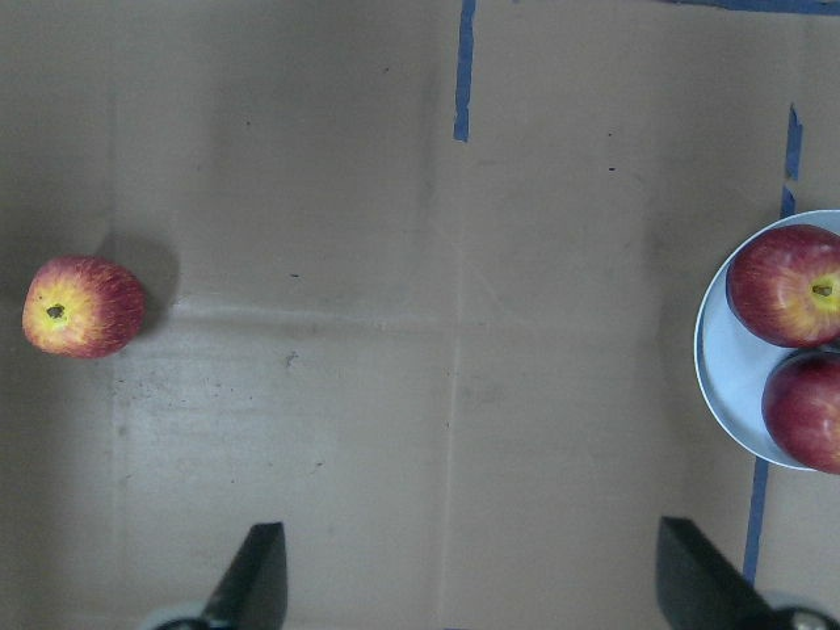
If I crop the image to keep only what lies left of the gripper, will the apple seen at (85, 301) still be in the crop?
yes
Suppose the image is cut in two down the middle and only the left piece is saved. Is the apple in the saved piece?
yes
